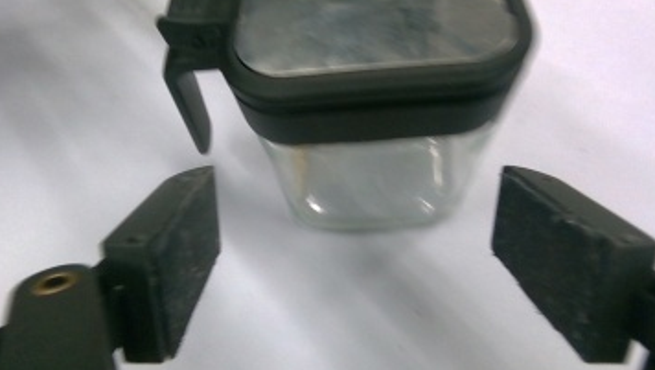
### farther from camera: point (457, 214) than the jar near (378, 89)?
Yes.

### Depth estimate for point (280, 308), please. In cm, please.
~14.9 centimetres.

### In terms of distance to the camera, which is greater: point (92, 45) or point (378, 367)?
Point (92, 45).

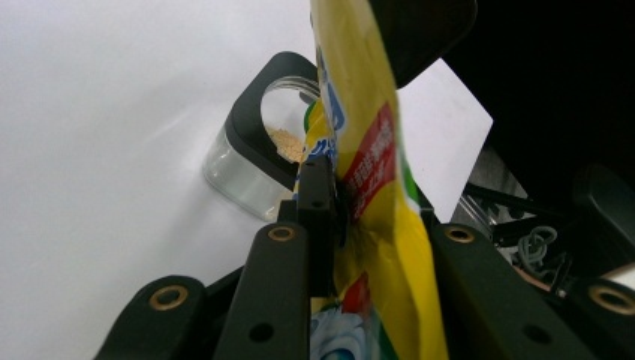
### farther from camera: point (66, 129) than point (234, 131)?
Yes.

### Depth estimate for point (481, 87), please. In cm, please.
~114.9 centimetres.

### In terms of distance to the camera, which is greater: point (475, 126) or point (48, 242)?
Point (475, 126).

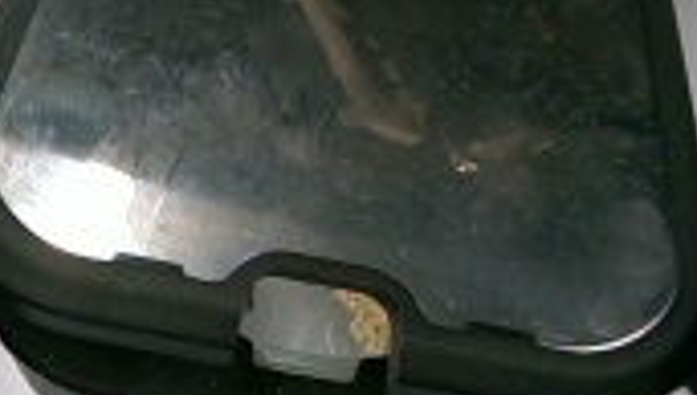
### Depth estimate for the container near (328, 152), please. In cm, please.
~7.9 centimetres.

